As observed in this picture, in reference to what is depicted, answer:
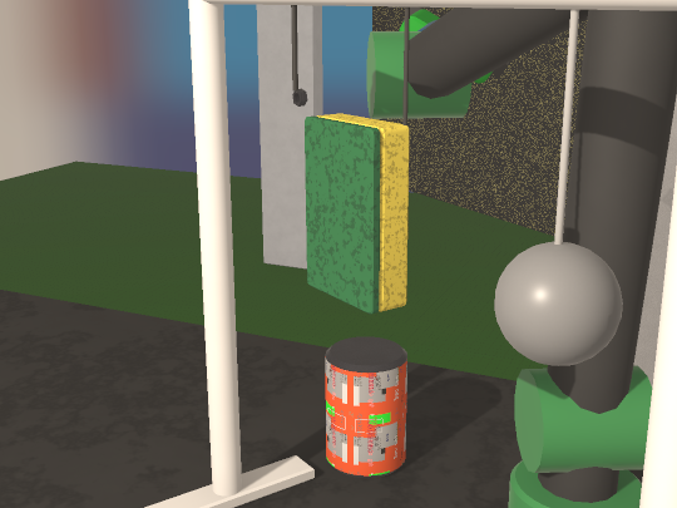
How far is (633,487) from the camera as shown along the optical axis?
27.86 inches

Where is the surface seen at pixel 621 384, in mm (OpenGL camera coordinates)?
(211, -97, -656)

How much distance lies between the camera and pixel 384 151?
0.461m

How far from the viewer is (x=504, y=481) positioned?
781 mm

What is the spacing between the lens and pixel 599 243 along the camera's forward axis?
610 mm

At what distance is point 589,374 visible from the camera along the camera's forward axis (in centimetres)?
65.0

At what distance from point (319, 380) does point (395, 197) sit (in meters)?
0.540

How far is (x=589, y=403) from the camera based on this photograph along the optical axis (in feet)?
2.162

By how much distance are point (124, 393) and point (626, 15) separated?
0.651m

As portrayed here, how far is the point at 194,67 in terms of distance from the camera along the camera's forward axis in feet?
2.087

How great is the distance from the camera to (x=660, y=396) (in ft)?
1.144

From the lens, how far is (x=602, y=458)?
26.30 inches

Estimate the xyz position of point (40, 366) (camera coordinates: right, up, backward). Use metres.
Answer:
(-0.350, -0.132, -1.017)

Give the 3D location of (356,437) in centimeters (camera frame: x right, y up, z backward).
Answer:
(1.6, -16.2, -77.0)
